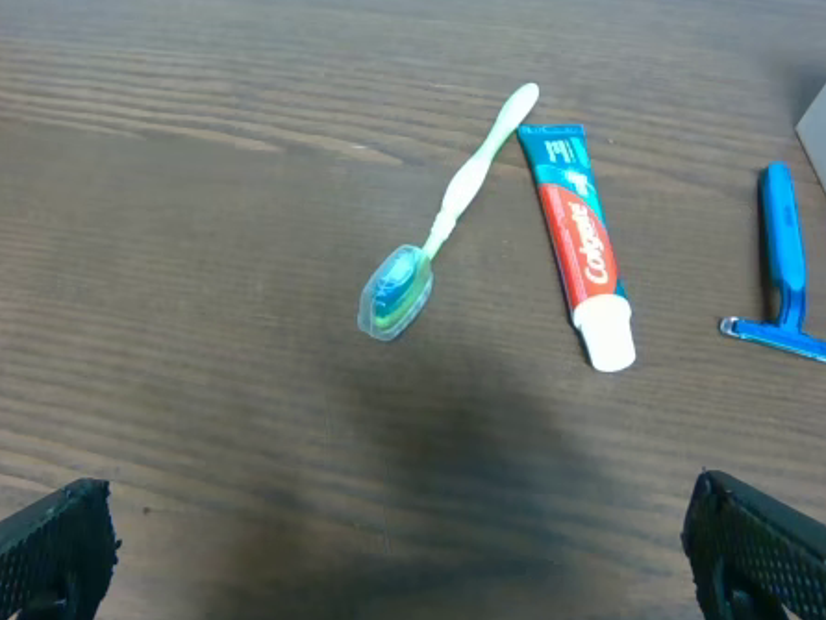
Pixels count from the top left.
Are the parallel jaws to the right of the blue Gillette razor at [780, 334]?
no

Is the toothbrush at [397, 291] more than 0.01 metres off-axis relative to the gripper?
yes

